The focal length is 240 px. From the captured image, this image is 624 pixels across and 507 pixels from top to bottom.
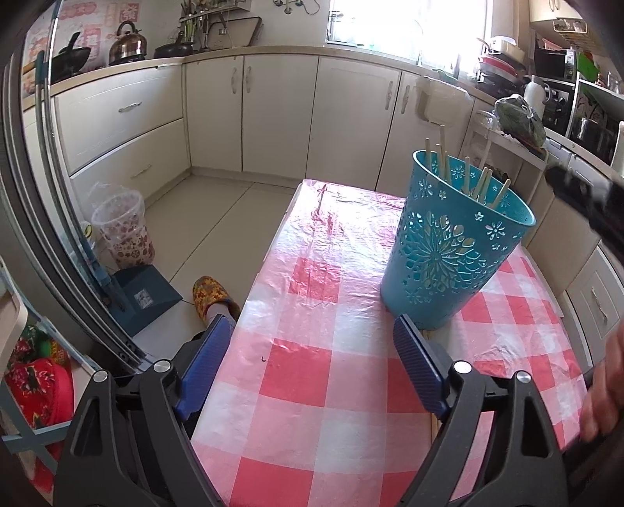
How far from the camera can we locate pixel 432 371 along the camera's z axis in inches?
2.76

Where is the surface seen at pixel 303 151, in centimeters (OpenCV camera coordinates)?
(-3.4, -52.0, 114.7)

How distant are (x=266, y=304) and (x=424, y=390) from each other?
189 mm

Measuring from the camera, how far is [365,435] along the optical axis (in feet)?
0.495

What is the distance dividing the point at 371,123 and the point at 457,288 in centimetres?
102.6

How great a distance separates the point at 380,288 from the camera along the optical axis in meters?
0.274

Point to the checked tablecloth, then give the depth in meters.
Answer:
(312,390), 0.180 meters

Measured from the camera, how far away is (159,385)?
0.191ft

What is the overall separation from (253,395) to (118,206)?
3.000 ft

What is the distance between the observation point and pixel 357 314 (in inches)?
9.73

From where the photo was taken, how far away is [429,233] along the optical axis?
17.4 cm

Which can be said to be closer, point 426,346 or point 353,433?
point 426,346

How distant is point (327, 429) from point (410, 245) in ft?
0.564

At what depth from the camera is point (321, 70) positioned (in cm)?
85.2

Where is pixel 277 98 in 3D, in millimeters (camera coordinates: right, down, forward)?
(-156, -749, 976)

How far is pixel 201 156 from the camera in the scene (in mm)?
1267

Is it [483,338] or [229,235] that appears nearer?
[483,338]

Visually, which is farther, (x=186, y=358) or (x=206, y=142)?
(x=206, y=142)
